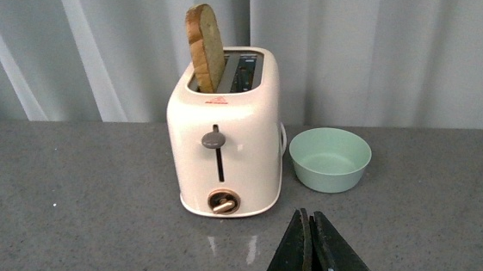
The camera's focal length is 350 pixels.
For my lab report, what is the width of the toaster? I need it in inches.
Answer:
5.1 inches
I'd like the distance from the camera to the toaster. I need it in inches.
Answer:
14.5 inches
